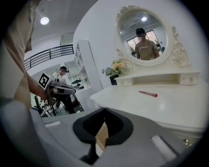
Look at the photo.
(1) Give the 3D distance separating the spot at (123, 60) and the spot at (88, 69).
Solution: Around 0.784m, point to point.
(2) How far is the spot at (66, 52) from where the picture was taken?
Solution: Depth: 2.502m.
(3) Which is the more distant of the spot at (84, 101) and the spot at (66, 56)?
Solution: The spot at (66, 56) is more distant.
(4) The spot at (127, 52) from the spot at (138, 88), distance?
Solution: That's roughly 0.379m.
(5) Which one is more in the foreground, the spot at (138, 88) or the spot at (127, 52)?
Solution: The spot at (138, 88) is nearer the lens.
(6) Which is closer to the camera if you compare the spot at (123, 60) and the spot at (88, 69)?
Solution: The spot at (123, 60) is the nearer one.
(7) What distance is there between the spot at (84, 101) and the spot at (66, 52)?
Solution: Around 3.560m, point to point.
